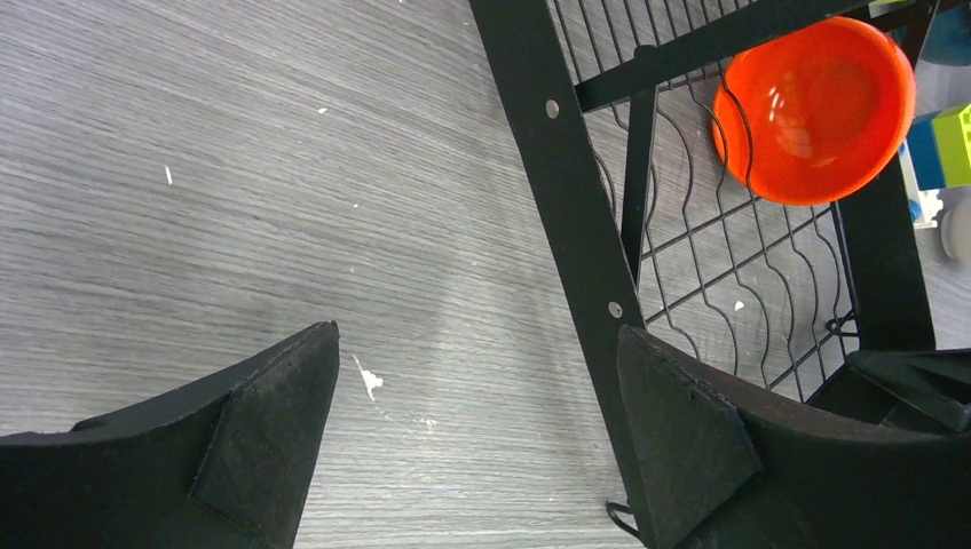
Answer: to be horizontally centred in the photo, the orange bowl at x=820, y=85 moves left.
To line up with the dish rack at x=766, y=286, the gripper should sidestep right.
Toward the dish rack at x=766, y=286, the orange bowl at x=820, y=85 must move in the image in this vertical direction: down.
